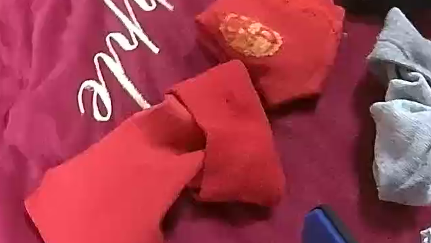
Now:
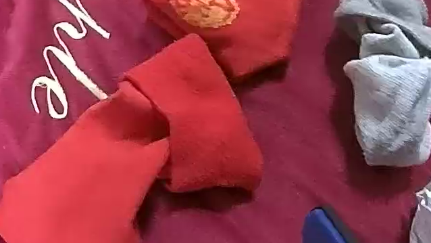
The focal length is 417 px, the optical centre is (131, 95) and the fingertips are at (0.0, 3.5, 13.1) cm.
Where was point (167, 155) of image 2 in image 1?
[199, 166]
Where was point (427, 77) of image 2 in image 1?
out of view
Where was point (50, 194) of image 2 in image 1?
[84, 188]
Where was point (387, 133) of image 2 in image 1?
[401, 172]
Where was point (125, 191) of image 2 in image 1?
[155, 194]
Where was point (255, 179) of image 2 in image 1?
[275, 198]
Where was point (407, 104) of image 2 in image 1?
[422, 147]
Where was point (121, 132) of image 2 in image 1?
[159, 140]
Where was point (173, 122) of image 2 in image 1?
[209, 137]
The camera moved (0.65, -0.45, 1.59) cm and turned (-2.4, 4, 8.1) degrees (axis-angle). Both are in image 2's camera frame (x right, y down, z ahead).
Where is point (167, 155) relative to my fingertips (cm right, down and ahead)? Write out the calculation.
Match in image 1: (199, 166)
Lens distortion: small
Without the rotation = (199, 166) rotated by (2.4, -4, -8.1) degrees = (177, 140)
Parallax in y = 140 − 155 = -15 px
Pixels from centre = 140 − 95 = 45 px
Depth = (focal length × move down − pixels from centre × move ahead) ÷ parallax = (417 × (-0.45) − 45 × 1.59) ÷ (-15) = (-187.65 − 71.55) ÷ (-15) = -259.2 ÷ (-15) = 17.3 cm
Right of the camera = (x − centre x) × depth ÷ focal length = (167 − 131) × 17.3 ÷ 417 = 1.5 cm
Down from the camera = (y − centre y) × depth ÷ focal length = (155 − 95) × 17.3 ÷ 417 = 2.5 cm
From the fingertips = (right, down, depth) − fingertips = (1.5, 2.5, 17.3) − (0.0, 3.5, 13.1) = (1.5, -1.0, 4.2) cm
Between the fingers? no
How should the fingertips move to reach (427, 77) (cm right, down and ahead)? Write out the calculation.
Match in image 1: out of view, so can't triangulate
Depth by eye ≈ 13.7 cm
Right of the camera ≈ 12.0 cm
Down from the camera ≈ -0.7 cm
From the fingertips = (right, down, depth) − fingertips = (12.0, -0.7, 13.7) − (0.0, 3.5, 13.1) = (12.0, -4.2, 0.6) cm
Between the fingers? no
